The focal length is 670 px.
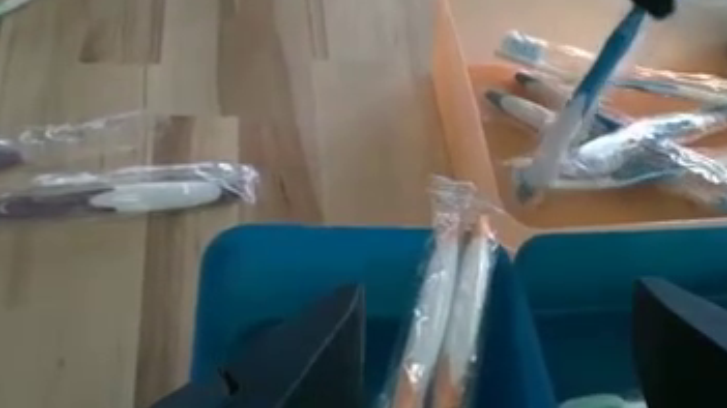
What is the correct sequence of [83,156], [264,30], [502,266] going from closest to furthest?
[502,266] → [83,156] → [264,30]

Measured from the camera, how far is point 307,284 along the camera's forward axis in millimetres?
308

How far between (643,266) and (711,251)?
3.7cm

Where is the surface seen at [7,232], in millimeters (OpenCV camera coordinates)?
(-166, 13, 336)

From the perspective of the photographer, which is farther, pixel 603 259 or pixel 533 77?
pixel 533 77

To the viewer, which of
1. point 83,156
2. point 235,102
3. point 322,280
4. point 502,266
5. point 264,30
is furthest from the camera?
point 264,30

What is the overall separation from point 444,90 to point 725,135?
0.633 feet

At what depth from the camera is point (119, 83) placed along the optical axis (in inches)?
15.63

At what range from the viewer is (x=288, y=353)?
0.079 m

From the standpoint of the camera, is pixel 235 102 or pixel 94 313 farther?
pixel 235 102

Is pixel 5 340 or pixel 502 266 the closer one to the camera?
pixel 502 266

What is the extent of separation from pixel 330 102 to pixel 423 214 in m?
0.094

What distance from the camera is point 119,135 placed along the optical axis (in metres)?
0.376

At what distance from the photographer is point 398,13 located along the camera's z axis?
462 mm

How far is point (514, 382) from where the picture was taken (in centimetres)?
25.6

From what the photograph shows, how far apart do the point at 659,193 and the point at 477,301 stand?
183 millimetres

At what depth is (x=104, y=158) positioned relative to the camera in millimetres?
365

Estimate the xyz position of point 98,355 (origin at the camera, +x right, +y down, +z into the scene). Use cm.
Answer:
(-11.4, 6.6, 30.7)

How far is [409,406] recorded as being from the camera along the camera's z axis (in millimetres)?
255

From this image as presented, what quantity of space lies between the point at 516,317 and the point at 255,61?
241mm

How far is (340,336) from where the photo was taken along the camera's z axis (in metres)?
0.086

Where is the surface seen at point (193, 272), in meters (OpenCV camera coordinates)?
(-0.080, 0.033, 0.336)
